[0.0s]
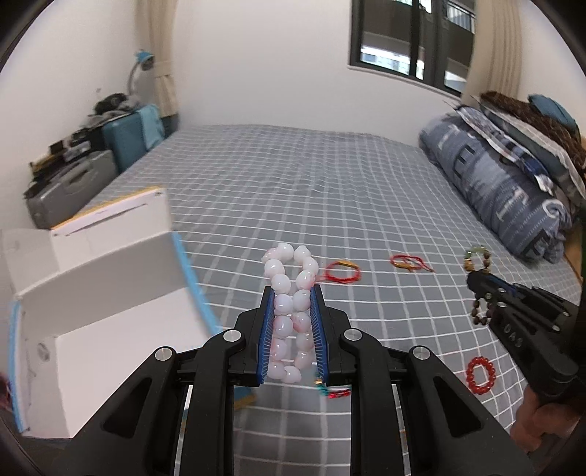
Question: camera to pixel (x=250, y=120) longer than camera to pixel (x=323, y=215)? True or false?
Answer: True

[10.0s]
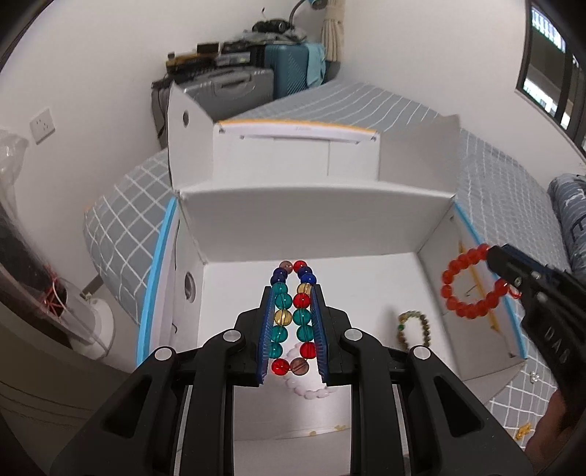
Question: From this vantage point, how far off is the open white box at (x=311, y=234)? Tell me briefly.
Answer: I'd estimate 265 millimeters.

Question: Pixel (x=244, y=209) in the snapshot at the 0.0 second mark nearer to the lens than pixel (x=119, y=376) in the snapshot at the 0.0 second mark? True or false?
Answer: False

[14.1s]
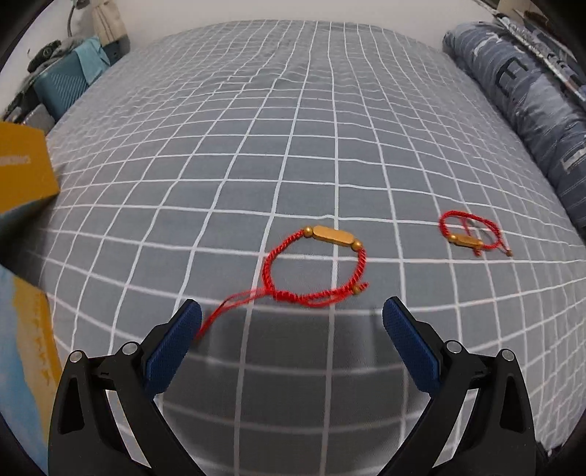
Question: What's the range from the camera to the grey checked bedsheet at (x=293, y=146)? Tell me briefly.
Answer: It's 219 millimeters away.

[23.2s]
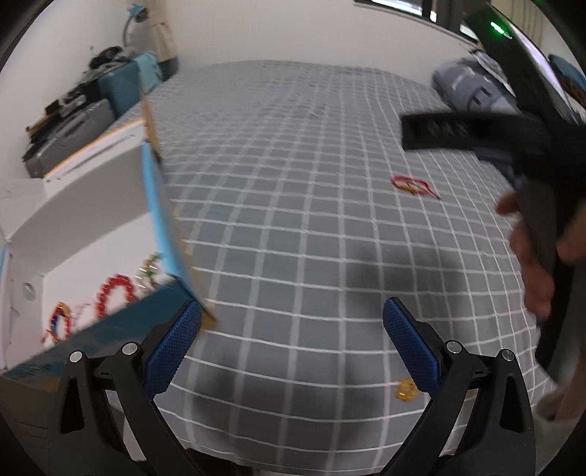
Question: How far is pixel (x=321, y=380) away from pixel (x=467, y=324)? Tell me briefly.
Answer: About 208 millimeters apart.

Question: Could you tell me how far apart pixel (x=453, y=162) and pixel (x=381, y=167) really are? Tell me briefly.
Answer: Straight line: 270 millimeters.

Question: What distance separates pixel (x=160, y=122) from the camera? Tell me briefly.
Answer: I'd say 580 millimeters.

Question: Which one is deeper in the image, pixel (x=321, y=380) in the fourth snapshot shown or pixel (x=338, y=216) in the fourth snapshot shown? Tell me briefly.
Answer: Pixel (x=338, y=216) in the fourth snapshot shown.

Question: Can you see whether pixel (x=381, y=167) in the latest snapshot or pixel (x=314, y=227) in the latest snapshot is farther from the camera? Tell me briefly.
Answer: I'd go with pixel (x=381, y=167) in the latest snapshot.

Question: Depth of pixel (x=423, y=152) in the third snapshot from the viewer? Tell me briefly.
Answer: Approximately 230 millimeters.

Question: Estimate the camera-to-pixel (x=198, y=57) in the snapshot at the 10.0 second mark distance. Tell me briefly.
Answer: Looks like 572 millimeters.

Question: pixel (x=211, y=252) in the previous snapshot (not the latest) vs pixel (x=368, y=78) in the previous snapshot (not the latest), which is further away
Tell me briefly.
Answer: The farther one is pixel (x=368, y=78) in the previous snapshot (not the latest).

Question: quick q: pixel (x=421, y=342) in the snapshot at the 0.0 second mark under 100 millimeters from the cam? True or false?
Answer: False

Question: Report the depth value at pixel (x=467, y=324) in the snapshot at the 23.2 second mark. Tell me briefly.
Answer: Around 217 millimeters.

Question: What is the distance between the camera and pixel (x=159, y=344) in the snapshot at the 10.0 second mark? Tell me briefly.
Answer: Pixel (x=159, y=344) in the snapshot at the 10.0 second mark sits about 128 millimeters away.

